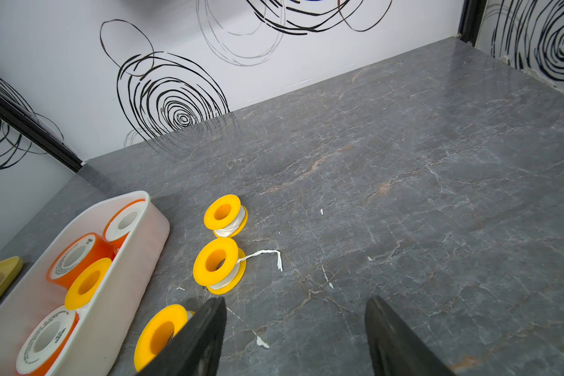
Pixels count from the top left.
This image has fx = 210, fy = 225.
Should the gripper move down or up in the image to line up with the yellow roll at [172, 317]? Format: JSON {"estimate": "down"}
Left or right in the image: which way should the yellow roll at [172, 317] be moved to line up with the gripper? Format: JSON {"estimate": "right"}
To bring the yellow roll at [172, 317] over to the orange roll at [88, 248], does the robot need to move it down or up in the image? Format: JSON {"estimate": "up"}
